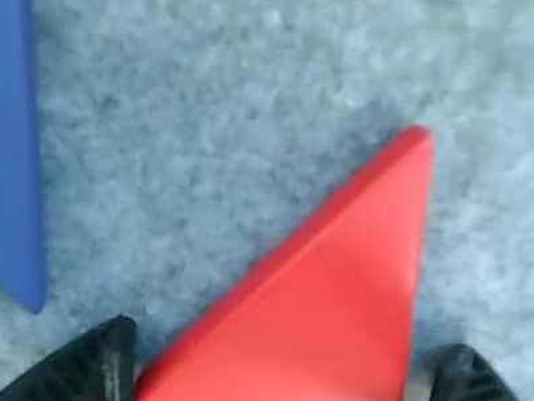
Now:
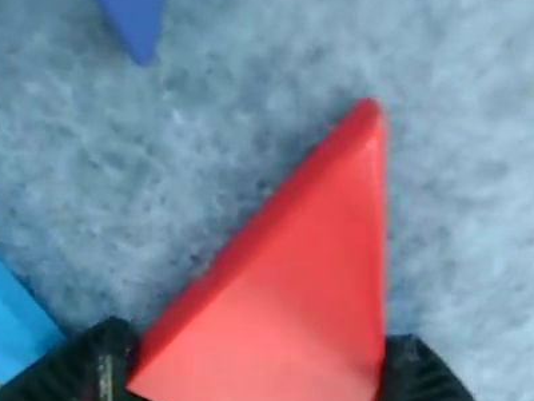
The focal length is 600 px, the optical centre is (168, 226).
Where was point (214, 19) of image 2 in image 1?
[89, 262]
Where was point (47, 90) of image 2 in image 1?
out of view
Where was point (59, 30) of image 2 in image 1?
out of view
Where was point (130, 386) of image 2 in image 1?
on the gripper
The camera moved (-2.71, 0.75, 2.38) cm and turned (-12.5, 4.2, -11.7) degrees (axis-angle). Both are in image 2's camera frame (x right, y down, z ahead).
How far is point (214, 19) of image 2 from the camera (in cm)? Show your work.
Same point in image 1: (89, 262)
Lens distortion: small
With the camera's turn undone = (89, 262) rotated by (12.5, -4.2, 11.7) degrees = (50, 109)
Disparity in x = 50 - 214 = -164 px
Pixels from centre = 50 - 168 = -118 px
Depth = (focal length · move right - pixels from centre · move ahead) / disparity = (600 · (-2.71) - (-118) · 2.38) / (-164) = (-1626 - (-280.84)) / (-164) = -1345.16 / (-164) = 8.2 cm
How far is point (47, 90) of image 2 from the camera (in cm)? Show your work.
Same point in image 1: out of view, so can't triangulate
Depth ≈ 9.0 cm
